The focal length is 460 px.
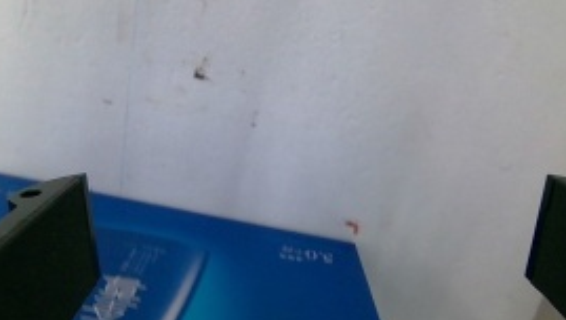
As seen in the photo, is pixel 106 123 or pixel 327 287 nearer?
pixel 327 287

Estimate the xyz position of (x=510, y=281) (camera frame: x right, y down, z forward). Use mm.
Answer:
(156, 83, 313)

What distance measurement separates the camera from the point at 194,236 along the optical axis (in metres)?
0.258

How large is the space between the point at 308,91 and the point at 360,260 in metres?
0.118

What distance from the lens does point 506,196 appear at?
0.966 ft

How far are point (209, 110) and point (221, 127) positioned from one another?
1.2 centimetres

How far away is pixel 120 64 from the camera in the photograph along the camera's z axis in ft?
0.863

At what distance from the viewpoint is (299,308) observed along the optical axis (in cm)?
21.7

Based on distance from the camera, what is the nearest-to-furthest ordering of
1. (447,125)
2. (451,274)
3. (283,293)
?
1. (283,293)
2. (447,125)
3. (451,274)

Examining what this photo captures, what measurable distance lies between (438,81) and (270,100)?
99 millimetres

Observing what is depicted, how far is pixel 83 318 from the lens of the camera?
0.577 feet

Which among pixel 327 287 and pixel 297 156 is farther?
pixel 297 156

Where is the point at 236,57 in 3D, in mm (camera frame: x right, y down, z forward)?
(-27, -58, 264)

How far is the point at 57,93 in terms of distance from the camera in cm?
26.7

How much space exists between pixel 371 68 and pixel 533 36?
0.306 ft

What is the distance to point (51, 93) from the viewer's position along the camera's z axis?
0.267 m

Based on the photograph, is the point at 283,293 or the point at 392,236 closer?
the point at 283,293

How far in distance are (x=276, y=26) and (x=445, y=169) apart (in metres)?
0.135

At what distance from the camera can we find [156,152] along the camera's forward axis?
0.915ft

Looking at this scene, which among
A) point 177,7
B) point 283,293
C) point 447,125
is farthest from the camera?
point 447,125

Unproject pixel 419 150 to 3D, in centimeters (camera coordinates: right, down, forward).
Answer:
(8.4, -0.6, 28.3)

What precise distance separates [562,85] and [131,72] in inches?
9.97

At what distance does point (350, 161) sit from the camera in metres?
0.284
